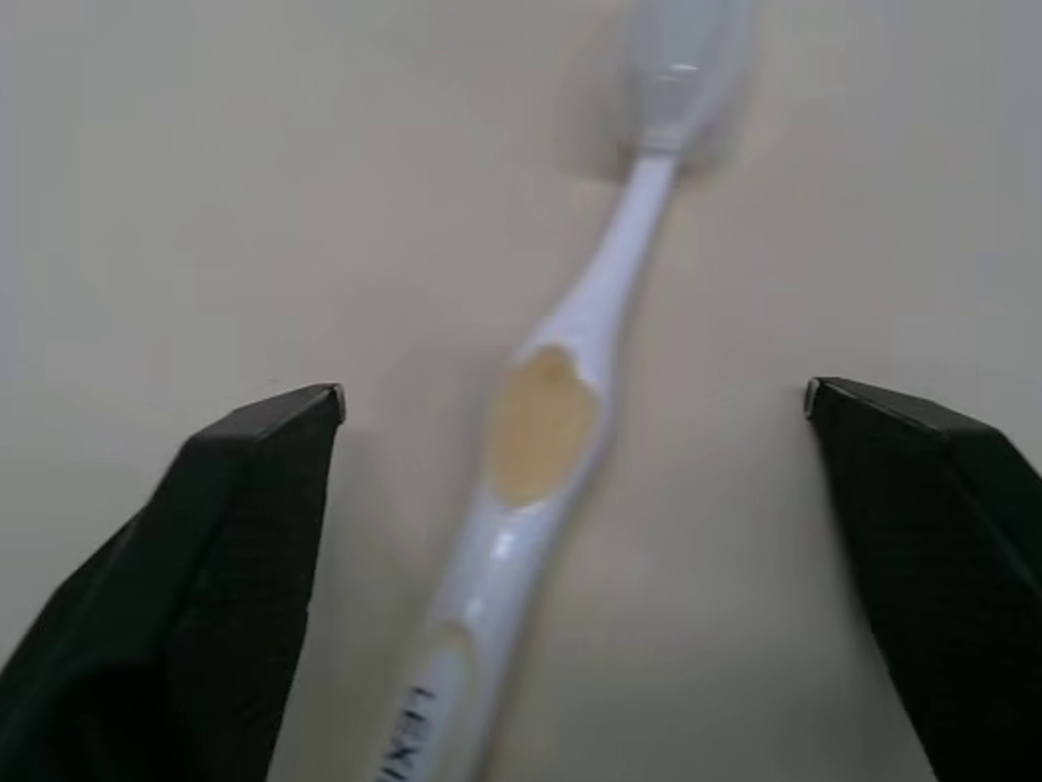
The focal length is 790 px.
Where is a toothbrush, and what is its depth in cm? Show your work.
Location: (564, 388)
Endpoints: (512, 357), (614, 395)
Span in pixels = √((614 − 512)² + (395 − 357)²) = 109 px
Physical span ≈ 1.4 cm
Distance from the camera = focal length × physical span / span in pixels = 790 × 1.4 / 109 = 10.1 cm
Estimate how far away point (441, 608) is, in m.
0.089
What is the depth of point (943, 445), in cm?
7.1
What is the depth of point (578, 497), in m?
0.100
